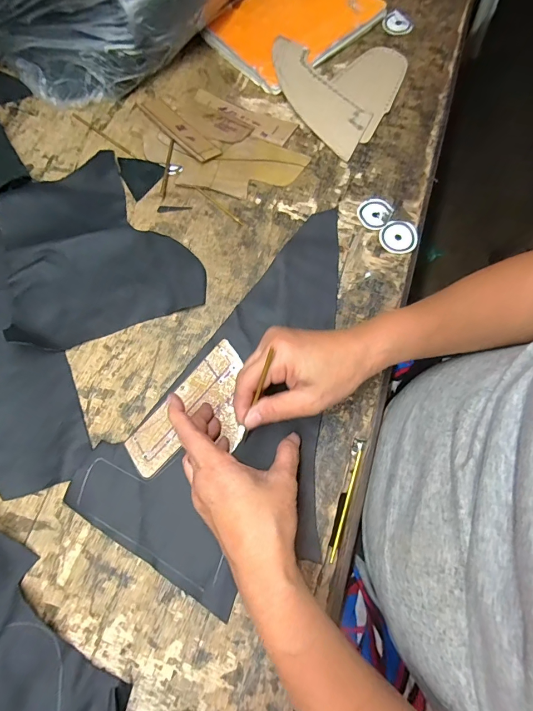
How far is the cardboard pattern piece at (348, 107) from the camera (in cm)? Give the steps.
Edges: (273, 65), (407, 65)
Physical size ≈ 16.0 cm
Size in pixels = 407 − 273 = 134 px
Focal length ≈ 380 px
Distance from the camera = focal length × physical size ÷ size in pixels = 380 × 16.0 ÷ 134 = 45.4 cm
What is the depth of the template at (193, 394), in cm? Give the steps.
Edges: (243, 364), (139, 474)
Physical size ≈ 13.6 cm
Size in pixels = √((243 − 139)² + (474 − 364)²) = 151 px
Distance from the camera = focal length × physical size ÷ size in pixels = 380 × 13.6 ÷ 151 = 34.2 cm
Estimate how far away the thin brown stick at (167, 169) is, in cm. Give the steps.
Edges: (171, 139), (161, 200)
Physical size ≈ 7.0 cm
Size in pixels = √((171 − 161)² + (200 − 139)²) = 62 px
Distance from the camera = focal length × physical size ÷ size in pixels = 380 × 7.0 ÷ 62 = 42.9 cm
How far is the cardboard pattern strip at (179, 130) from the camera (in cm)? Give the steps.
Edges: (143, 100), (213, 159)
Physical size ≈ 10.4 cm
Size in pixels = √((213 − 143)² + (159 − 100)²) = 92 px
Distance from the camera = focal length × physical size ÷ size in pixels = 380 × 10.4 ÷ 92 = 43.0 cm
